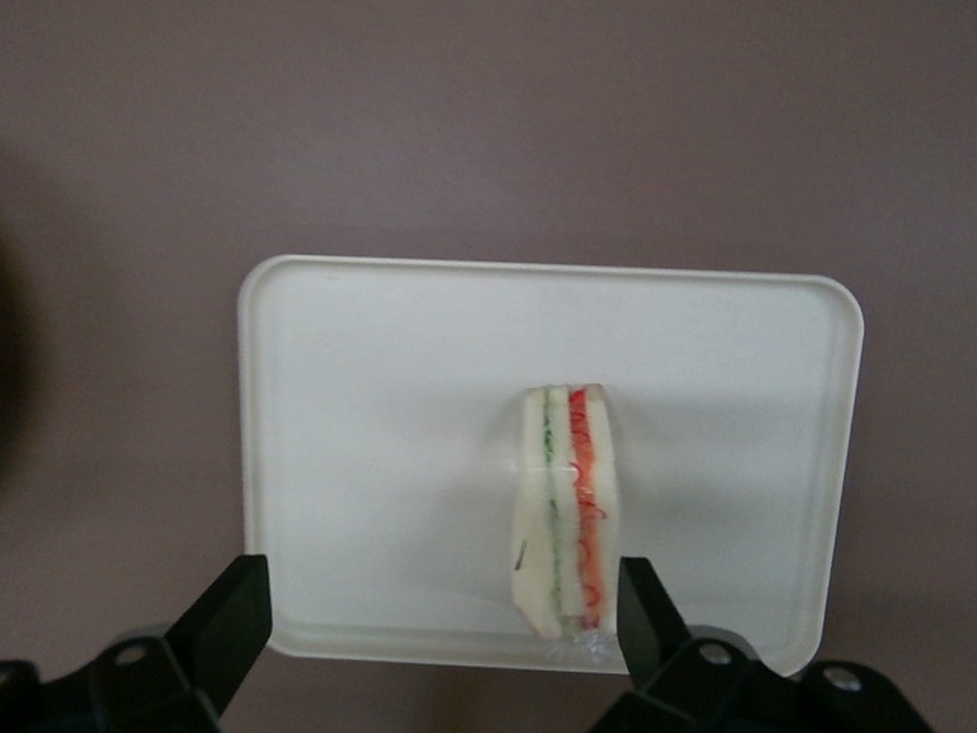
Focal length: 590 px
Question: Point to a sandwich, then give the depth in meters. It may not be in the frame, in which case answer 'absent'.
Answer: (565, 513), 0.33 metres

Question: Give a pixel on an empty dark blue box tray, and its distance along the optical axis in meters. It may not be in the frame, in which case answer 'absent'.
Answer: absent

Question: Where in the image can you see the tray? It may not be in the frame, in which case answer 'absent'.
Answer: (380, 413)

